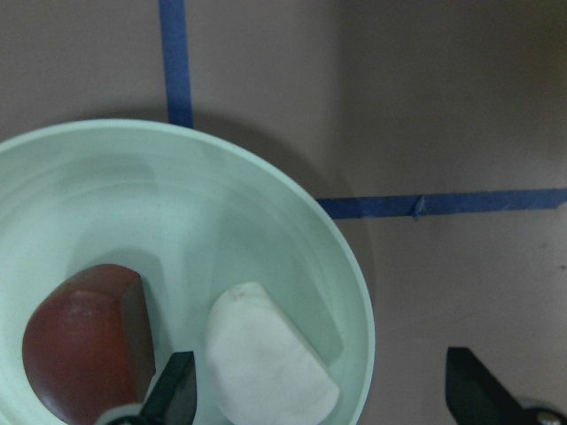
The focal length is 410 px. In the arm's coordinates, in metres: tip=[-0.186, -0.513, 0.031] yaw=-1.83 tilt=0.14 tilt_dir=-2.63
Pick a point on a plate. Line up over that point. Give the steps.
Plate: at (166, 201)
Going straight down, the gripper lands at: (314, 352)
Gap right in the picture ≈ -0.058 m
Gap up in the picture ≈ 0.060 m
Picture right, in the arm's axes = (cos(yaw), sin(yaw)) = (cos(-1.83), sin(-1.83)) = (-0.256, -0.967)
Picture up, in the arm's axes = (-sin(yaw), cos(yaw)) = (0.967, -0.256)
Move = gap right · picture right + gap up · picture up = -0.058 · (-0.256, -0.967) + 0.060 · (0.967, -0.256) = (0.073, 0.041) m
New position = tip + move = (-0.186, -0.513) + (0.073, 0.041) = (-0.113, -0.472) m
Distance to move = √(0.073² + 0.041²) = 0.084 m
Lined up before moving (within 0.02 m)? 0.084 ≥ 0.02, so no
